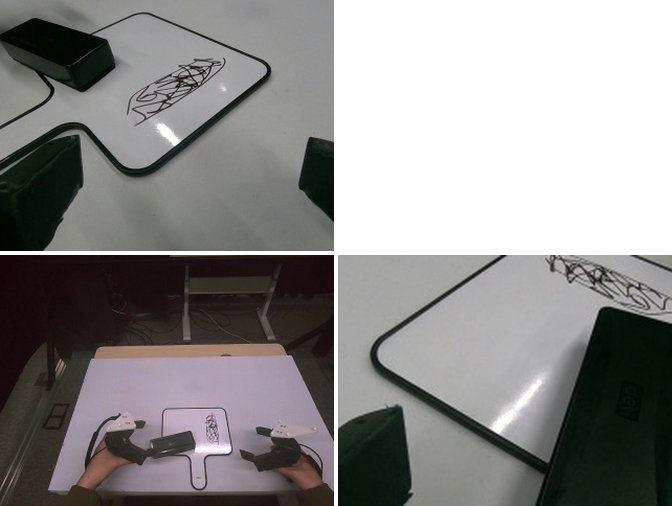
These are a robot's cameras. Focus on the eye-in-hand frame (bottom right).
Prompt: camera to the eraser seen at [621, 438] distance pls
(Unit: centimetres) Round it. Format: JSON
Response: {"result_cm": 13}

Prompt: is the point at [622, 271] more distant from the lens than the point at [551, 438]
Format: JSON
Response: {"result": true}

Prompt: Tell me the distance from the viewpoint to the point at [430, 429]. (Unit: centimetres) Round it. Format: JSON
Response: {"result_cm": 17}

